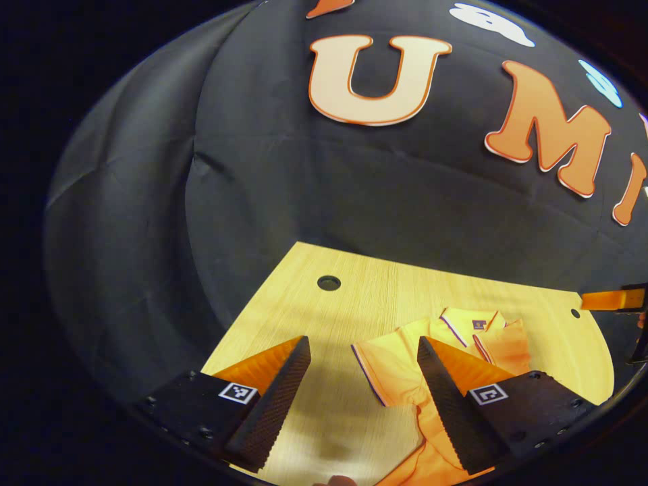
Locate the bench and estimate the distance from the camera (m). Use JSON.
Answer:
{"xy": [310, 317], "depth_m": 0.417}

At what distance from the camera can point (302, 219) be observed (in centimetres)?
62.0

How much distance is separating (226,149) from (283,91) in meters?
0.222

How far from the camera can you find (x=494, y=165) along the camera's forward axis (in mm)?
330

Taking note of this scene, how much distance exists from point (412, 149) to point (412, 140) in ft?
0.075

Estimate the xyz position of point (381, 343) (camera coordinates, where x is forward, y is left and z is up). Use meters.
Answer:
(0.357, -0.100, -0.218)

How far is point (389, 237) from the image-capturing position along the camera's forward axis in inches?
21.77

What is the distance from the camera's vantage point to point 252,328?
1.239 feet

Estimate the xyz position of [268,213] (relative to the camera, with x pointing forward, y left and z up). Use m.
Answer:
(0.592, 0.157, 0.093)

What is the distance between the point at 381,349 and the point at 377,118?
538mm

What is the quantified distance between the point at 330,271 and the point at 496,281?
20.12 inches

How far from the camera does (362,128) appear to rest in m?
0.417

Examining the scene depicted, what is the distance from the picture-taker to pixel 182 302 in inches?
21.28

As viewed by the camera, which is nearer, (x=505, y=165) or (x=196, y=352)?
(x=505, y=165)

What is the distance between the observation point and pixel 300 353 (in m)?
0.127

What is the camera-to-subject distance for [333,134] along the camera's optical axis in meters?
0.452

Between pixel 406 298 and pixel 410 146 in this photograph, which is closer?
pixel 410 146

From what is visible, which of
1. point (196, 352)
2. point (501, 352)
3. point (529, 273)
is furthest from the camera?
point (196, 352)
